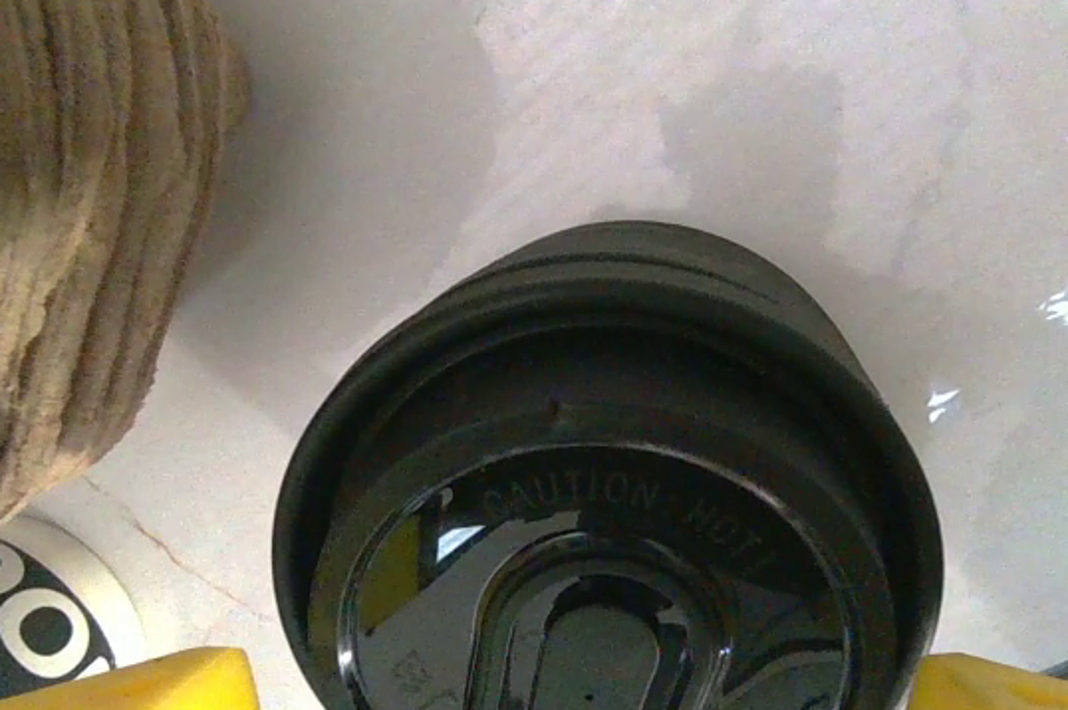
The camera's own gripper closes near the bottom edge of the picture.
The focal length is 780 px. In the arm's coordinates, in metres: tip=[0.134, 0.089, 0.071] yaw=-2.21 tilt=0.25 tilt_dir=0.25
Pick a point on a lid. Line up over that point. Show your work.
Lid: at (606, 570)
Going straight down, the gripper lands at: (583, 689)
Error right in the picture ≈ 0.003 m
Error up in the picture ≈ 0.017 m
Picture right, in the arm's axes = (cos(yaw), sin(yaw)) = (cos(-2.21), sin(-2.21)) = (-0.597, -0.803)
Picture up, in the arm's axes = (-sin(yaw), cos(yaw)) = (0.803, -0.597)
Move = error right * picture right + error up * picture up = 0.003 * (-0.597, -0.803) + 0.017 * (0.803, -0.597) = (0.012, -0.013) m
Goal = tip + move = (0.134, 0.089) + (0.012, -0.013) = (0.146, 0.076) m
Length of the move = sqrt(0.012^2 + (-0.013)^2) = 0.018 m
Already lined up (within 0.02 m)? 0.018 < 0.02, so yes
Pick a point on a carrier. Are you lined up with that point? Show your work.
Carrier: at (60, 193)
Going straight down, the gripper lands at: (583, 689)
Error right in the picture ≈ -0.054 m
Error up in the picture ≈ 0.058 m
Picture right, in the arm's axes = (cos(yaw), sin(yaw)) = (cos(-2.21), sin(-2.21)) = (-0.597, -0.803)
Picture up, in the arm's axes = (-sin(yaw), cos(yaw)) = (0.803, -0.597)
Move = error right * picture right + error up * picture up = -0.054 * (-0.597, -0.803) + 0.058 * (0.803, -0.597) = (0.079, 0.009) m
Goal = tip + move = (0.134, 0.089) + (0.079, 0.009) = (0.213, 0.098) m
Length of the move = sqrt(0.079^2 + 0.009^2) = 0.080 m
Lined up (within 0.02 m)? 0.080 >= 0.02, so no
